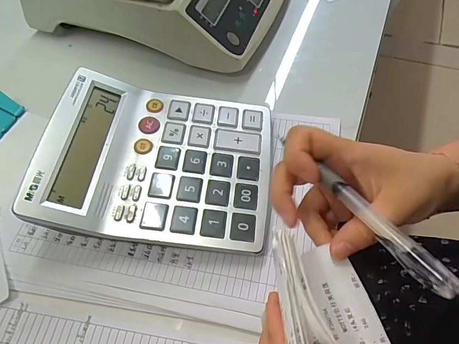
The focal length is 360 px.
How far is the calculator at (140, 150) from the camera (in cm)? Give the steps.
Edges: (26, 169), (268, 220)
True size ≈ 22.8 cm
Apparent size = √((268 - 26)² + (220 - 169)²) = 247 px
Distance from the camera = focal length · true size / apparent size = 360 · 22.8 / 247 = 33.2 cm
